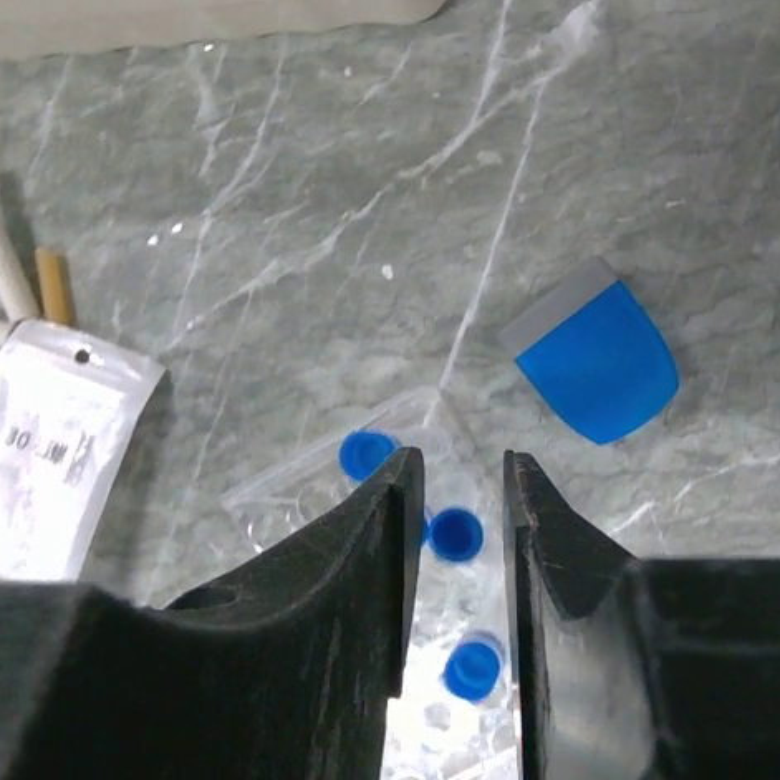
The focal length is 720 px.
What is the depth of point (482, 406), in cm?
25.7
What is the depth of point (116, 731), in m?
0.038
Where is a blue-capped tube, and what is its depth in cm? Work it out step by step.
Location: (454, 534)
Opposite edges: (455, 507), (455, 563)
Span in pixels = 563 - 507 = 56 px
Actual span ~ 1.4 cm
Distance from the camera = focal length * actual span / span in pixels = 720 * 1.4 / 56 = 18.0 cm
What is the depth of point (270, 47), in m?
0.267
